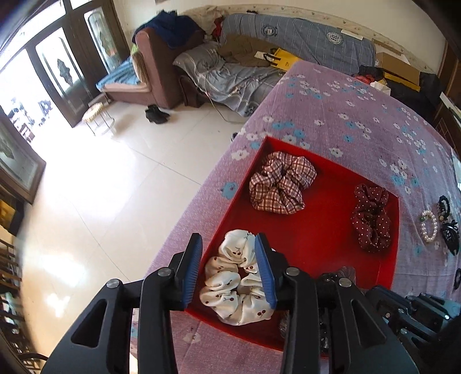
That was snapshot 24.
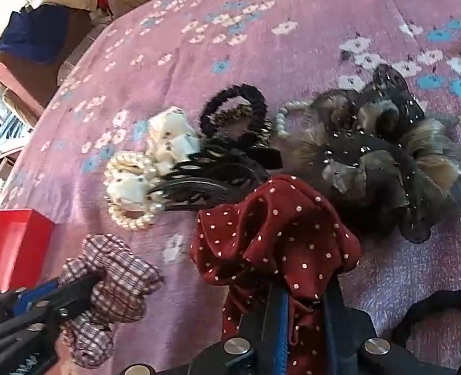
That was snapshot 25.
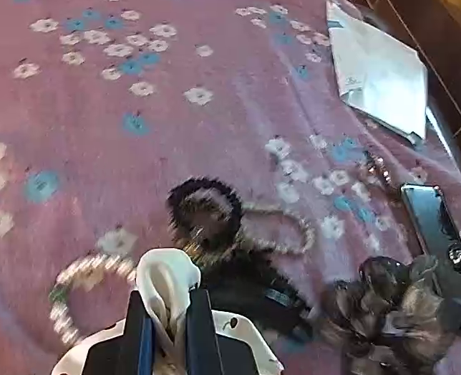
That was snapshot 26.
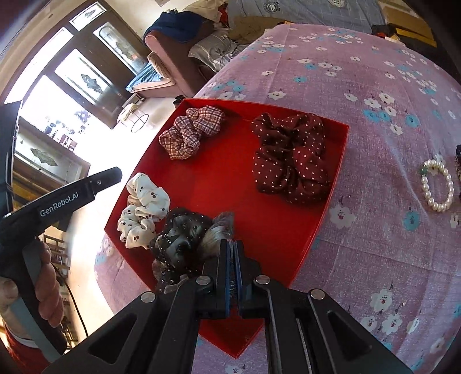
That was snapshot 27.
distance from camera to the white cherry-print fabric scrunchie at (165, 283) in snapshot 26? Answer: 0.117 m.
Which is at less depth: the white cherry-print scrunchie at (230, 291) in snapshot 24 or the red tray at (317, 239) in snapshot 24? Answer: The white cherry-print scrunchie.
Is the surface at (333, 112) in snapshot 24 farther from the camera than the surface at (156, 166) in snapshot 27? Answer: Yes.
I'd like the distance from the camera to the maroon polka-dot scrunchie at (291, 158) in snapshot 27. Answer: 0.154 m.
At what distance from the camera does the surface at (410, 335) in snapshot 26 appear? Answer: 0.253 m.
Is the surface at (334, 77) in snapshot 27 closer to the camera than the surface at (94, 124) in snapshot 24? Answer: Yes.
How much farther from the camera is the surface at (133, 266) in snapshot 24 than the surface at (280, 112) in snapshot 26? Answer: 0.494 m.
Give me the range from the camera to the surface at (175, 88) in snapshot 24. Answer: 1.452 m.
